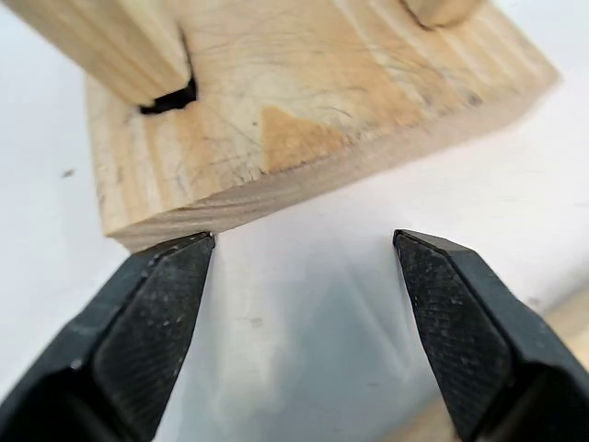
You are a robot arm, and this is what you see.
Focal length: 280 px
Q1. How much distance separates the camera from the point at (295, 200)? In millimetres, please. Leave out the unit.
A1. 107

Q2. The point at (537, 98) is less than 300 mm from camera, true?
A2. Yes

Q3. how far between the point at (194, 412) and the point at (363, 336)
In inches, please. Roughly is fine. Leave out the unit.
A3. 2

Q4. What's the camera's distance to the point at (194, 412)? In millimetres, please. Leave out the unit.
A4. 86

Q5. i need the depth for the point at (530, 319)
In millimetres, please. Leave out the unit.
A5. 54

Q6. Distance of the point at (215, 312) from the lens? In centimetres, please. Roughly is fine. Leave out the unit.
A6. 10

